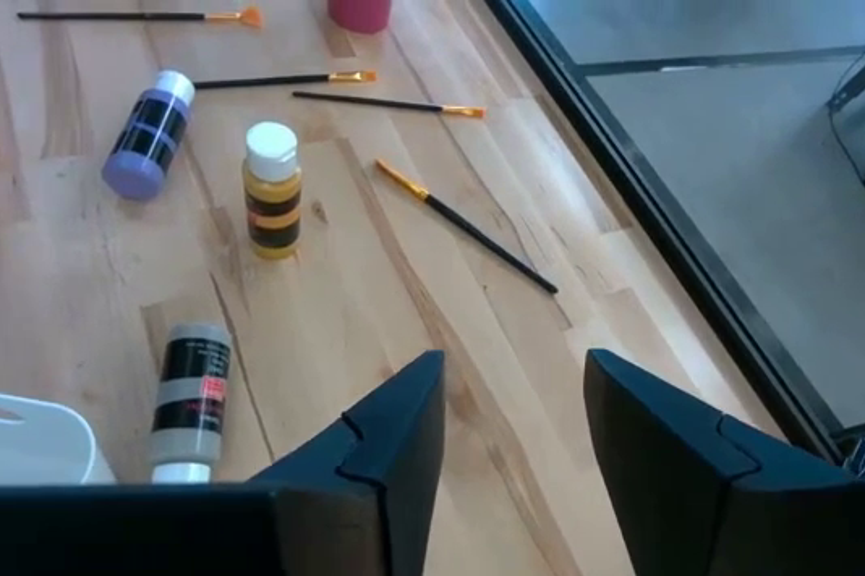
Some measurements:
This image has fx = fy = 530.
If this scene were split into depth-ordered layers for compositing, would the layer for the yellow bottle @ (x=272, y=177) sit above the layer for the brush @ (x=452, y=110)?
yes
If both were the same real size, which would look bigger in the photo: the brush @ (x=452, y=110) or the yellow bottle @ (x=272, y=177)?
the yellow bottle
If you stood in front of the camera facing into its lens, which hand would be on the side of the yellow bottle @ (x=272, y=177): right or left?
right
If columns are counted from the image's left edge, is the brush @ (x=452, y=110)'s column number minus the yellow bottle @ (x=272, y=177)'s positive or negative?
positive
